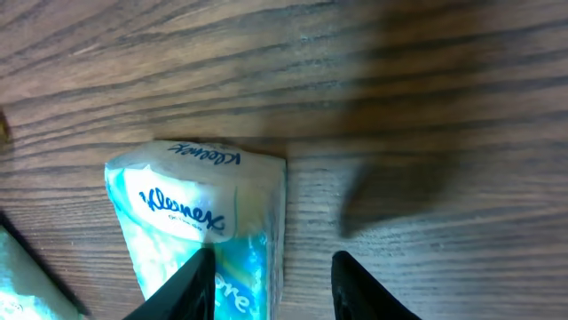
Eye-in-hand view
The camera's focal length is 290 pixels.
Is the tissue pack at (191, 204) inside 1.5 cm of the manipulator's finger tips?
no

